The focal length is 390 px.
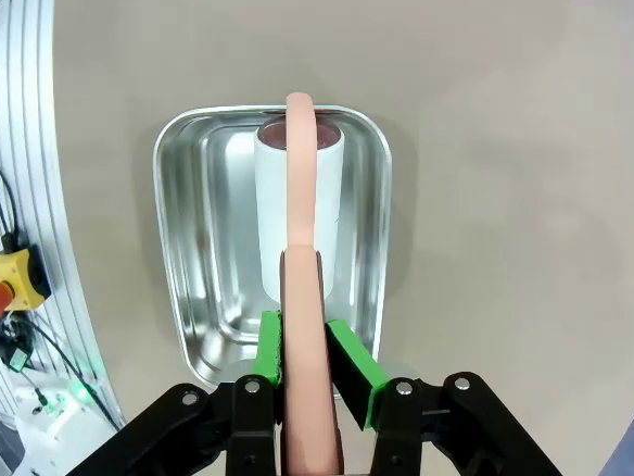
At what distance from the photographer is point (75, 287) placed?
0.47 m

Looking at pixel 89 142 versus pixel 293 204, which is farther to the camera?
pixel 89 142

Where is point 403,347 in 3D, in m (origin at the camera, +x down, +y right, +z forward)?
(0.086, 0.068, 0.298)

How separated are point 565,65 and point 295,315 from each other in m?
0.25

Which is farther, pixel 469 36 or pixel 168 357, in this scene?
pixel 168 357

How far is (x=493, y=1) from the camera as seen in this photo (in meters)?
0.21

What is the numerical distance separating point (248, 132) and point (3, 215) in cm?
42.6

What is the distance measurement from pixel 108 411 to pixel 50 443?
12.0 cm

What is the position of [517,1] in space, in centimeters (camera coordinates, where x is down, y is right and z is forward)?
(-16.0, 13.5, 20.7)

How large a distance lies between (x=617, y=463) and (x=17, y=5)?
2962mm

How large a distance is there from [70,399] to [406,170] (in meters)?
0.63

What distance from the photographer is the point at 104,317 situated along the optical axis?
0.998ft

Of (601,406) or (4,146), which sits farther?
(4,146)

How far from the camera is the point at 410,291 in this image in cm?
28.1

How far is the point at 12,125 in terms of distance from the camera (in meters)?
0.39

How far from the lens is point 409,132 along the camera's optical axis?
0.798ft

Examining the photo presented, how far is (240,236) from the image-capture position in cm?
27.3

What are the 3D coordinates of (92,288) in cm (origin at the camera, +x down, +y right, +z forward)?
(4.3, -19.0, 29.5)

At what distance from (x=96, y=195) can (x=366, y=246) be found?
0.20m

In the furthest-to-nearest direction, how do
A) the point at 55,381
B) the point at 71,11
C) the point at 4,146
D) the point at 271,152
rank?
the point at 55,381
the point at 4,146
the point at 71,11
the point at 271,152

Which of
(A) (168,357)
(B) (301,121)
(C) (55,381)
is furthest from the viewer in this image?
(C) (55,381)

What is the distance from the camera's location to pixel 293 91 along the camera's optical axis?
9.38 inches

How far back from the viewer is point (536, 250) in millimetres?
265
